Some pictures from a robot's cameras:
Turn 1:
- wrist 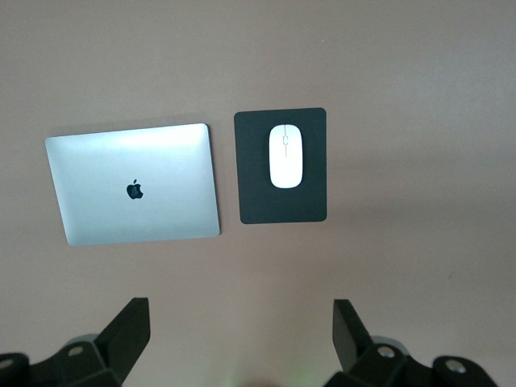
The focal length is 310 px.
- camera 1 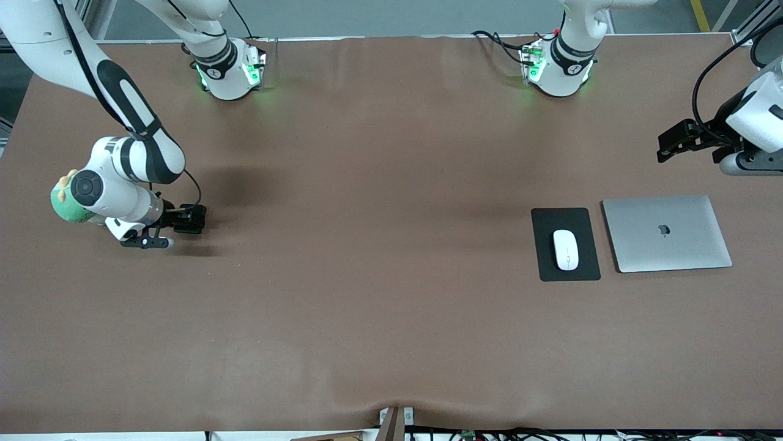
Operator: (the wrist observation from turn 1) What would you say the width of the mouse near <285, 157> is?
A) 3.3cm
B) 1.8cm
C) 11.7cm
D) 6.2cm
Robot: D
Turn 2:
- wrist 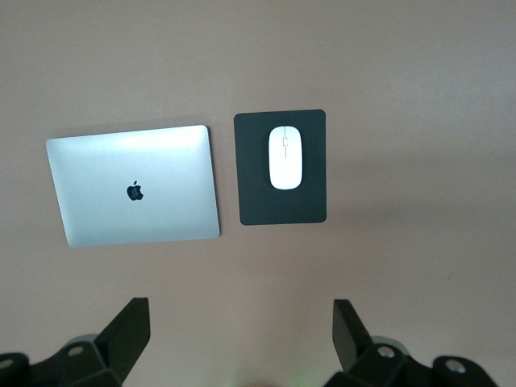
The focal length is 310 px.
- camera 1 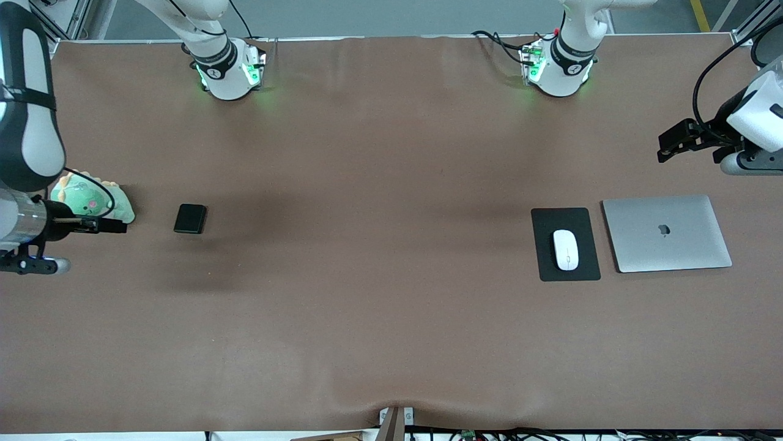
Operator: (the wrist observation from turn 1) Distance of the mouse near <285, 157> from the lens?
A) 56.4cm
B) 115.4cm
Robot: A
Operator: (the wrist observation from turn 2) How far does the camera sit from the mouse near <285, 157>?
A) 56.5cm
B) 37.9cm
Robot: A
